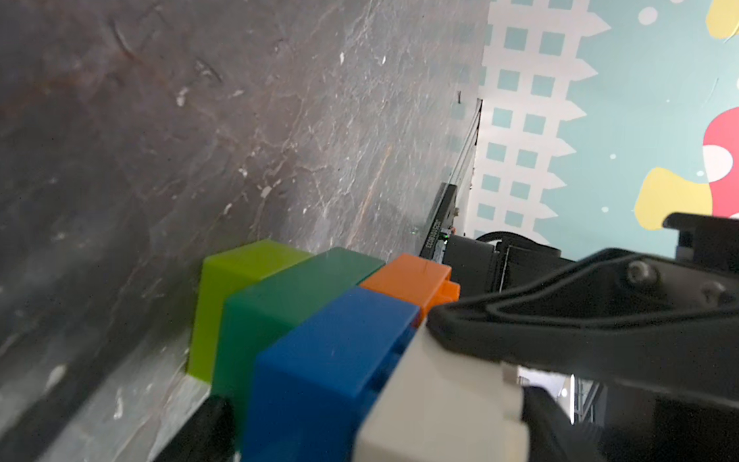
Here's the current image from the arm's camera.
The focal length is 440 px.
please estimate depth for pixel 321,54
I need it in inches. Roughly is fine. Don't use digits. six inches
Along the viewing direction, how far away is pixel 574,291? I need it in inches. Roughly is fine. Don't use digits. six inches
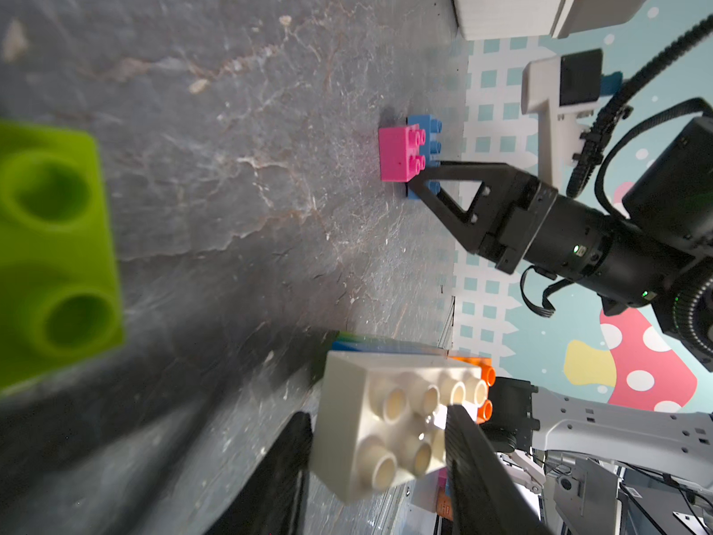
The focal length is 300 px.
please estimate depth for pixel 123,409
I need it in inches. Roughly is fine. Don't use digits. three inches
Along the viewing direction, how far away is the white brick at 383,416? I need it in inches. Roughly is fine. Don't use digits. three inches
